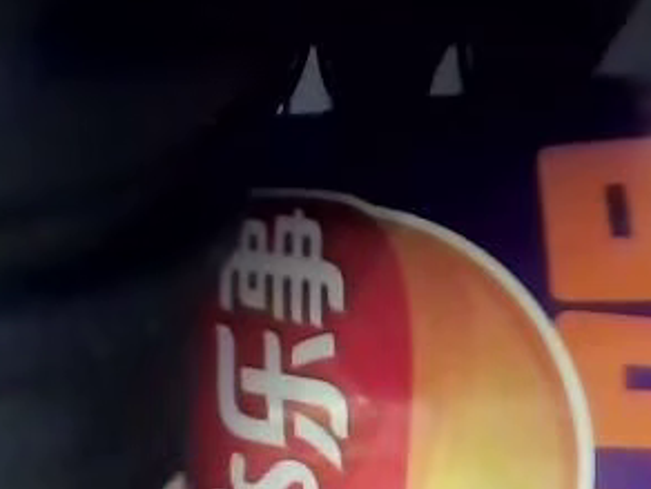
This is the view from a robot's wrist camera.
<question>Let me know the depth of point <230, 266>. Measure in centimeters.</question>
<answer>8.0 cm</answer>
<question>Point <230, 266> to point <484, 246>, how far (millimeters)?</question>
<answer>29 mm</answer>
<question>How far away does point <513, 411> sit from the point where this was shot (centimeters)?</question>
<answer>7.6 cm</answer>
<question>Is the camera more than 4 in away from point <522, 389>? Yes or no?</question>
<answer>No</answer>
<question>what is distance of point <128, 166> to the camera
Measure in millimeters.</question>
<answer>52 mm</answer>
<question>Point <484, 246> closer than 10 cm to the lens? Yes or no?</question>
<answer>Yes</answer>
